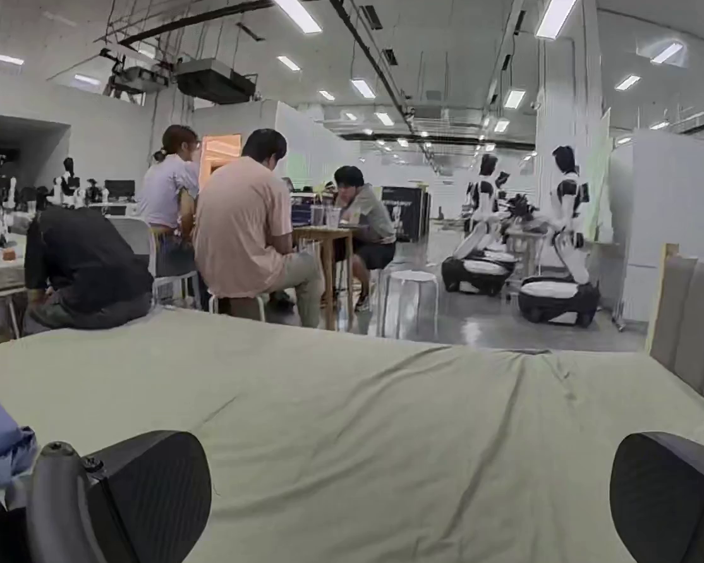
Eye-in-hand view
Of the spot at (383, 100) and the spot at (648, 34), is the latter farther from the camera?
No.
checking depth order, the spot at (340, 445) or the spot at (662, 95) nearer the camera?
The spot at (340, 445).
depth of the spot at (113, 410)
0.61 meters.
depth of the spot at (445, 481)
0.50 meters.
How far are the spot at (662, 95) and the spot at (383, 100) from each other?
6.15 meters.
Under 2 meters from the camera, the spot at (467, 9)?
No.
